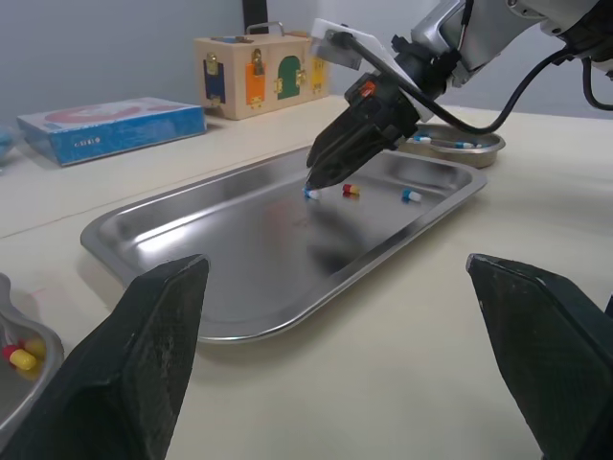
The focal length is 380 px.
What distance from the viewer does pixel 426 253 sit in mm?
264

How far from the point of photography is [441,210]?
28.7 centimetres

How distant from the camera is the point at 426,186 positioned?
0.365 m

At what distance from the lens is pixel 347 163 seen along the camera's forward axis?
1.060 feet

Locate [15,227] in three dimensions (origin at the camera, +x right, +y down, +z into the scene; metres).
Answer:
(-0.259, -0.003, 0.332)

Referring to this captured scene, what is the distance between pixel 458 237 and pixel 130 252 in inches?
9.72

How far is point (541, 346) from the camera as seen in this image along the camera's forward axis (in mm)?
72

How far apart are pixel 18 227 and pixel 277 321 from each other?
0.946 ft

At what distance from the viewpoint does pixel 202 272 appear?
94mm

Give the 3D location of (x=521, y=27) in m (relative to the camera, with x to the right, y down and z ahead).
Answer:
(0.158, -0.151, 0.277)

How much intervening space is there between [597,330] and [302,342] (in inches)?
5.74

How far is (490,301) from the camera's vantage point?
0.300 feet

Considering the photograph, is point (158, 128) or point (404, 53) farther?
point (158, 128)

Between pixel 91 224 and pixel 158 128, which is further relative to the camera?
pixel 158 128

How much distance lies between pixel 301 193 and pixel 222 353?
0.217 meters

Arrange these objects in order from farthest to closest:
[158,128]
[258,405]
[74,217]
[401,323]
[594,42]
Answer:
[158,128]
[74,217]
[594,42]
[401,323]
[258,405]

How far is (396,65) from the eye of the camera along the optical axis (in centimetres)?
28.2

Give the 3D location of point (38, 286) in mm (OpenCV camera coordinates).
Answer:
(-176, 36, 245)

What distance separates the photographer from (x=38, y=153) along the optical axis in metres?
0.561

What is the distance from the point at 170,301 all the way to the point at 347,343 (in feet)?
0.442

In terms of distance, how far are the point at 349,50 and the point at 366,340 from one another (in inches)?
8.37

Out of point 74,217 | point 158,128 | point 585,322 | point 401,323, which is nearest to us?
point 585,322
